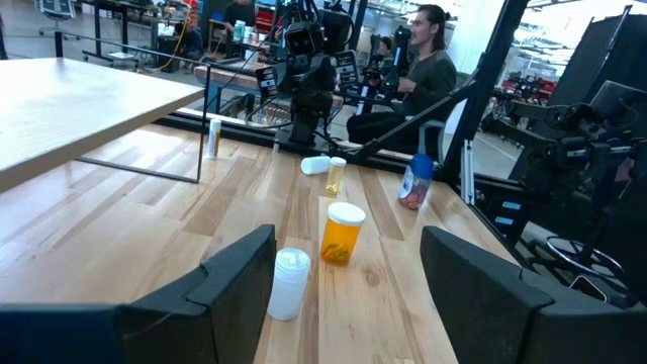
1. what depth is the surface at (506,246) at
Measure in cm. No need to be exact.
approx. 55 cm
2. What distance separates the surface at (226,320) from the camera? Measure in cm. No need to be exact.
approx. 6 cm
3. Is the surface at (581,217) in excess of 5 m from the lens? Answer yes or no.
no
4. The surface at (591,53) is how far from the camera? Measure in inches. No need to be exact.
approx. 88 in
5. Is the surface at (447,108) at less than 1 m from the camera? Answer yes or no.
yes
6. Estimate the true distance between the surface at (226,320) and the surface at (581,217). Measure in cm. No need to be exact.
approx. 304 cm
